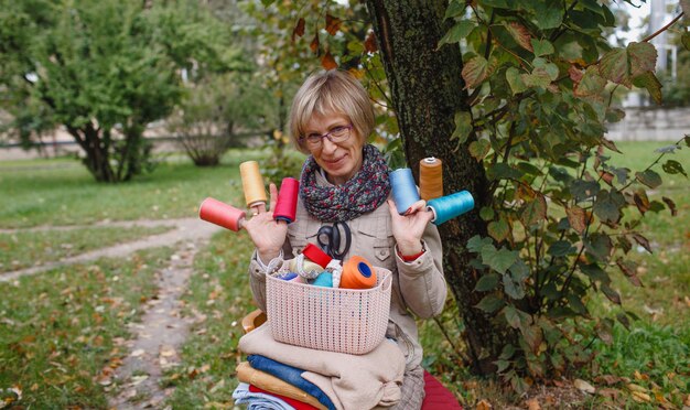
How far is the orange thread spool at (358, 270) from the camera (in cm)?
181.0
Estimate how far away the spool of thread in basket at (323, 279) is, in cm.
185.5
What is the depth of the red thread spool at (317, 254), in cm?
192.0
